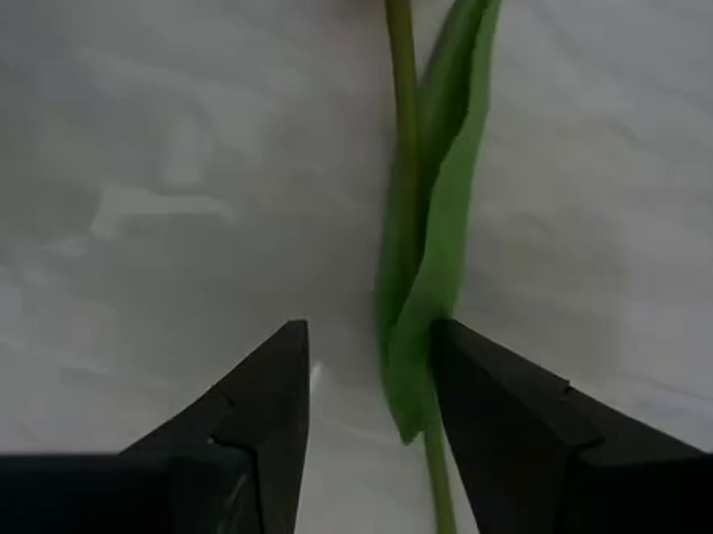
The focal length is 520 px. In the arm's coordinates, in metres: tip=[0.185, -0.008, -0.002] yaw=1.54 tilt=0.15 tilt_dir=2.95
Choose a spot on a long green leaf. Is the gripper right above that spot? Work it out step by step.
Long green leaf: at (440, 246)
Where the gripper would land: (370, 326)
Error right in the picture ≈ 0.014 m
Error up in the picture ≈ 0.019 m
Picture right, in the arm's axes = (cos(yaw), sin(yaw)) = (cos(1.54), sin(1.54)) = (0.031, 1.000)
Picture up, in the arm's axes = (-sin(yaw), cos(yaw)) = (-1.000, 0.031)
Move = error right * picture right + error up * picture up = 0.014 * (0.031, 1.000) + 0.019 * (-1.000, 0.031) = (-0.019, 0.015) m
New position = tip + move = (0.185, -0.008) + (-0.019, 0.015) = (0.166, 0.007) m
Distance to move = sqrt((-0.019)^2 + 0.015^2) = 0.024 m
Lined up (within 0.02 m)? 0.024 >= 0.02, so no
